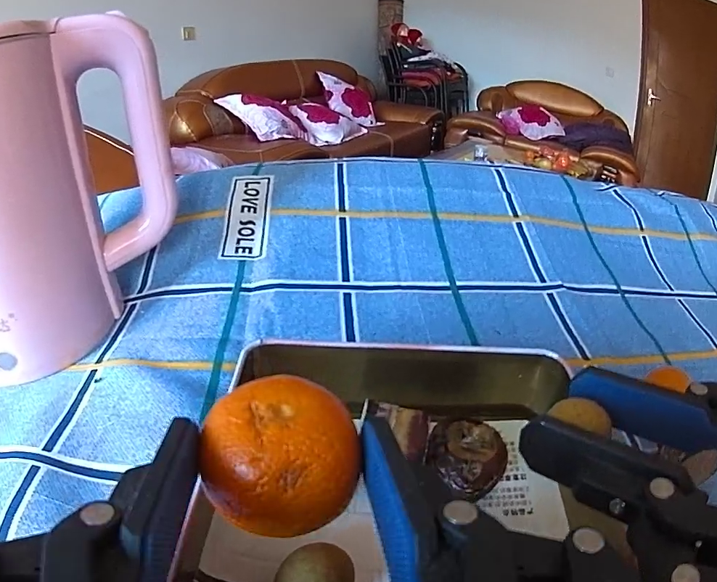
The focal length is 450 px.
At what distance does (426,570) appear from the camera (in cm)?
6.7

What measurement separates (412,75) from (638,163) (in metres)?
2.233

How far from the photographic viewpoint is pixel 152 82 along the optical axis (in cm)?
22.3

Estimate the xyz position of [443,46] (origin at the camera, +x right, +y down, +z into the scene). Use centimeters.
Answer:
(91.4, -237.6, 382.9)

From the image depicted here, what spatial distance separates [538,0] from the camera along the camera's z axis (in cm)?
320.4

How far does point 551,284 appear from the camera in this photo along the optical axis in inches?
12.89

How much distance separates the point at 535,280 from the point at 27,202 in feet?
1.150

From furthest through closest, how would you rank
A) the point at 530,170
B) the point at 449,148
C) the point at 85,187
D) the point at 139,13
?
the point at 449,148
the point at 139,13
the point at 530,170
the point at 85,187

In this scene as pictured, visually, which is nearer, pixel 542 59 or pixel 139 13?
pixel 139 13

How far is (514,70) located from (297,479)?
4.389 m

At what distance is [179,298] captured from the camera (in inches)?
11.70

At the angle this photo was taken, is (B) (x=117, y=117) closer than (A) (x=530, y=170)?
No

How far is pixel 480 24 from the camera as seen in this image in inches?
140.54

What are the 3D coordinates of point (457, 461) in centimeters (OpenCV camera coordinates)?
(4.3, 7.0, 17.2)

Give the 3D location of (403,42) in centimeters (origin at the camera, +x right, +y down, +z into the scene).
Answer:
(50.4, -228.2, 363.9)

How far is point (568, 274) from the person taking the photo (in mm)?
339

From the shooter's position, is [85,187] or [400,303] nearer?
[85,187]

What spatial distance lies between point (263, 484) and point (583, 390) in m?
0.109

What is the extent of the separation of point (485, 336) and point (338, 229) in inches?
5.67

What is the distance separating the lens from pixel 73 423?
0.191 meters

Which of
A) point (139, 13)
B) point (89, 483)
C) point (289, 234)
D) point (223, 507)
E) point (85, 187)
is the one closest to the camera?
point (223, 507)

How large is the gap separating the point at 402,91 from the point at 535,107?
1219 mm

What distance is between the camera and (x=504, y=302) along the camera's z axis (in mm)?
310
